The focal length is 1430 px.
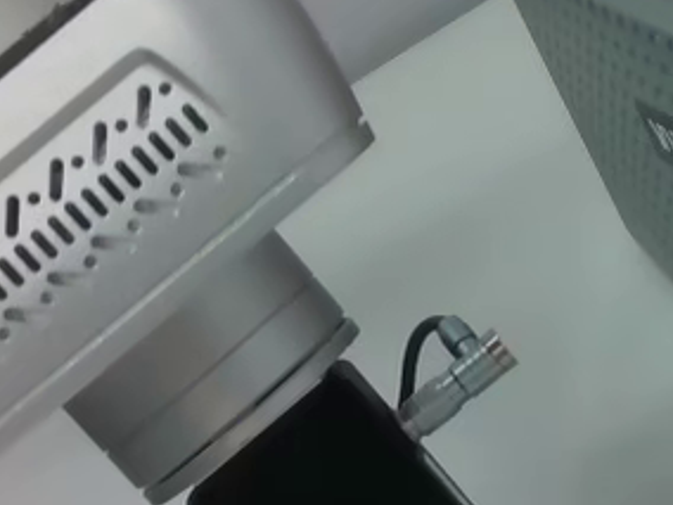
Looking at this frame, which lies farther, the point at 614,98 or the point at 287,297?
the point at 614,98

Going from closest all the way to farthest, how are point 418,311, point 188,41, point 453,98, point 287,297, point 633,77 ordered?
point 188,41 < point 287,297 < point 633,77 < point 418,311 < point 453,98

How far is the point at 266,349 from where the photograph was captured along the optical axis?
0.897ft

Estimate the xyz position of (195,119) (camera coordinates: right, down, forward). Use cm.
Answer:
(-2.3, -2.2, 24.3)

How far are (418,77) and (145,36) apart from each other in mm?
579

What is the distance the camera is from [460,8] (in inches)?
34.47

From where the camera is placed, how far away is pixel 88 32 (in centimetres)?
23.9

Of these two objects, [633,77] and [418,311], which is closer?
[633,77]

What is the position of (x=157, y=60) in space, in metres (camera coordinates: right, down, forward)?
(-0.029, -0.031, 0.240)

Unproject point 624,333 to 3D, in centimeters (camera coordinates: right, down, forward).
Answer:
(10.6, 3.0, 52.2)

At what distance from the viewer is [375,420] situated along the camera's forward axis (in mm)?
277

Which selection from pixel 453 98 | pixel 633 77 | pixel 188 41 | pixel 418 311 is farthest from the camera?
pixel 453 98

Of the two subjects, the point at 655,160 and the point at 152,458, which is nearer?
the point at 152,458

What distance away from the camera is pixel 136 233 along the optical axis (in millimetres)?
245

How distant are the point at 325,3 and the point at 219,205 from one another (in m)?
0.620

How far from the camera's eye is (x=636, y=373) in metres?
0.499

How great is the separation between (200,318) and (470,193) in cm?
41.2

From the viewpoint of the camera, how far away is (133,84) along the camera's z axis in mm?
240

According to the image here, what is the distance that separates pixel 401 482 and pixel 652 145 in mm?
193

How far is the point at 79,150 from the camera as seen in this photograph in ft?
0.791

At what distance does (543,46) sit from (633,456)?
0.144 m

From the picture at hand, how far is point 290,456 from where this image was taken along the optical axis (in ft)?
0.907

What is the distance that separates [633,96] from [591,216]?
0.180 metres
